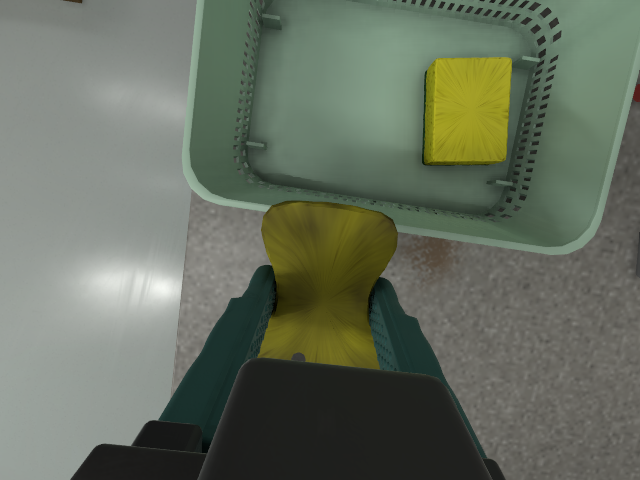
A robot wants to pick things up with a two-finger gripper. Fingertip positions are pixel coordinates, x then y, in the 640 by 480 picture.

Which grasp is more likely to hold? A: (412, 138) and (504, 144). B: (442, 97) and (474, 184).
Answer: A

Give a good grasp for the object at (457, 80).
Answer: [[413, 126], [497, 164]]

